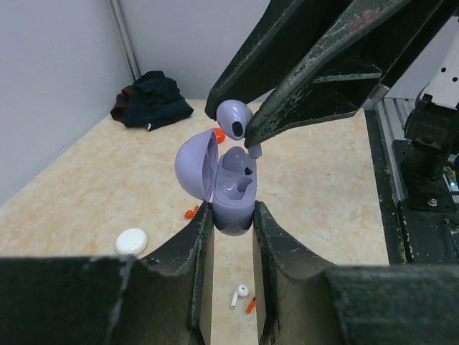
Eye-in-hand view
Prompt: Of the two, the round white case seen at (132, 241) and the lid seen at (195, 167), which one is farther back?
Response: The round white case

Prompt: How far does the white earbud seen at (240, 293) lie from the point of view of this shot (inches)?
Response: 14.6 in

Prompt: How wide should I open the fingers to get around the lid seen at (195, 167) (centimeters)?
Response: 2.1 cm

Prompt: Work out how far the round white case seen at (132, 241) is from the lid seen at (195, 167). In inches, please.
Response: 14.2 in

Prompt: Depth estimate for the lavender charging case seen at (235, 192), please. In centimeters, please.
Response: 12.8 cm

